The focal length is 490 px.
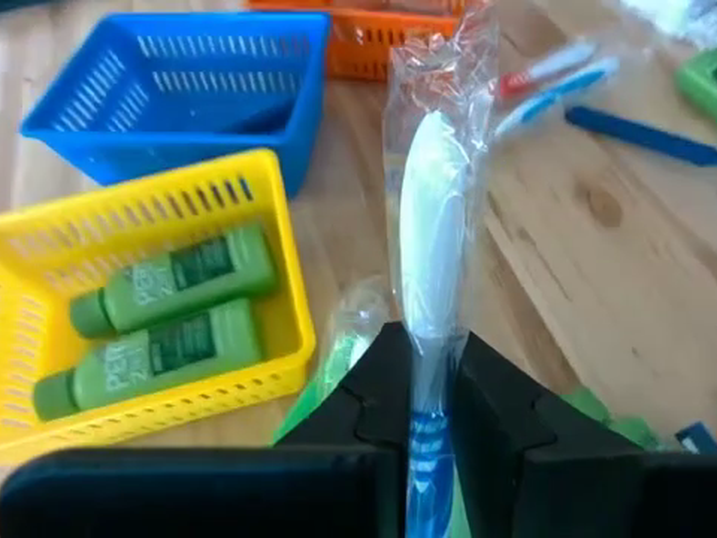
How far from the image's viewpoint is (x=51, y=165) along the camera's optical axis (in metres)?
0.328

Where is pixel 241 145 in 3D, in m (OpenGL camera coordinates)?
(-0.056, 0.059, -0.236)

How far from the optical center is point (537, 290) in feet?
0.774

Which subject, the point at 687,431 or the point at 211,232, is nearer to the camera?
the point at 687,431

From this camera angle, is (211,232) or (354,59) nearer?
(211,232)

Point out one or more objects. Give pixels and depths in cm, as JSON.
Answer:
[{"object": "toothbrush", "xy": [432, 239], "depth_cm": 10.3}]

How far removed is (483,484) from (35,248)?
0.245 meters

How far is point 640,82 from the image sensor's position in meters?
0.307

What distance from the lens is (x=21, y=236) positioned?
0.764 feet

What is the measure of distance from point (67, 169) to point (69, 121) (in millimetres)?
52

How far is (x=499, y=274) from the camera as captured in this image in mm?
244

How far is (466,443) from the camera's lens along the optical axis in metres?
0.078

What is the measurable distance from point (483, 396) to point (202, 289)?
7.24 inches

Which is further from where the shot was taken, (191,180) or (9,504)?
(191,180)

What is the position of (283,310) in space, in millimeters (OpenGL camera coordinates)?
(-37, -20, -243)

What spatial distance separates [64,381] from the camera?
8.29 inches

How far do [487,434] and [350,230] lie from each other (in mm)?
208

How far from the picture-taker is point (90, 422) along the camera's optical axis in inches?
6.84
